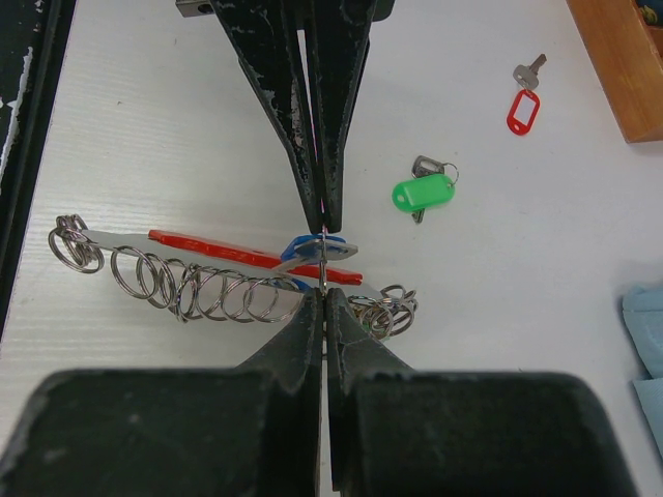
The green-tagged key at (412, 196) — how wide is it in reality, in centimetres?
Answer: 2.1
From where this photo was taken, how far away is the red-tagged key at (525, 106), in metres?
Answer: 0.344
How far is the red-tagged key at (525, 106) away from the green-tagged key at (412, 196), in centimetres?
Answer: 15.6
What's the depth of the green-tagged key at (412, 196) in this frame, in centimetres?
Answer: 27.6
